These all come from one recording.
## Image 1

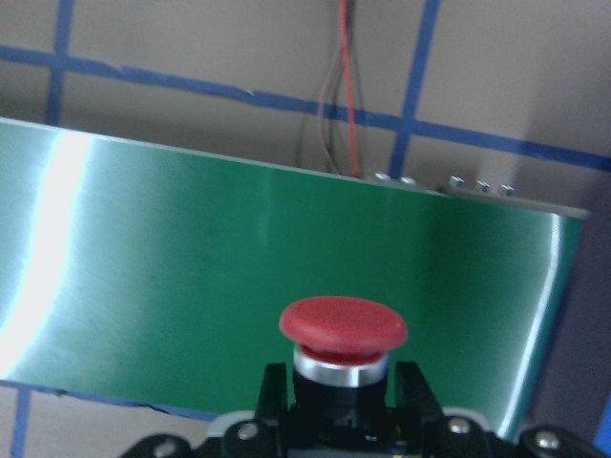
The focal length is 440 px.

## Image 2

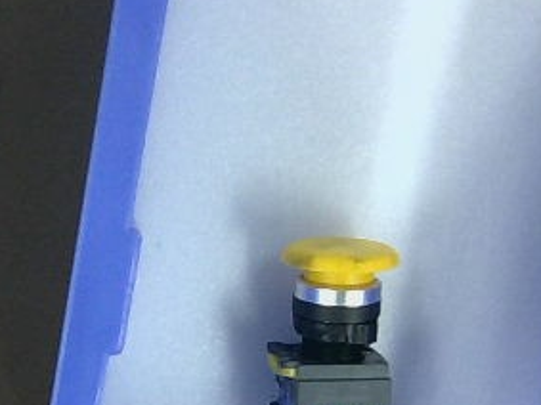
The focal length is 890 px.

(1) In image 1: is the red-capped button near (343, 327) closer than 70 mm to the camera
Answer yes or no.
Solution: no
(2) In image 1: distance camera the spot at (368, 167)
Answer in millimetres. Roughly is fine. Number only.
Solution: 307
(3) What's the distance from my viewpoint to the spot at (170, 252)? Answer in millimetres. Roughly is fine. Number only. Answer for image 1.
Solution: 246
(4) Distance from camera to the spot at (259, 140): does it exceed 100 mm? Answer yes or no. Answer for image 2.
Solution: yes
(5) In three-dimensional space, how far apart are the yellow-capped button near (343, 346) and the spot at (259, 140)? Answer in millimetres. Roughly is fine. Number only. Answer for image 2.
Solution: 78
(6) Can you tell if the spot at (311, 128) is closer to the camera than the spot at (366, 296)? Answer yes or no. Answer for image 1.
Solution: no
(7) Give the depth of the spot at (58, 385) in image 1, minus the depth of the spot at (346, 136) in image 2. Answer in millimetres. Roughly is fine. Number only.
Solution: -70
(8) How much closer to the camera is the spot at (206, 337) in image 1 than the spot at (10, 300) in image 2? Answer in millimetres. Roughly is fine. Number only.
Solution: 80
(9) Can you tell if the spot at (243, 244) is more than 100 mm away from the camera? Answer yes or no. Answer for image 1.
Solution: yes
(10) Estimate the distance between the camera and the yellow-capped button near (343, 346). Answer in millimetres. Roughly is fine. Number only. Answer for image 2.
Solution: 301
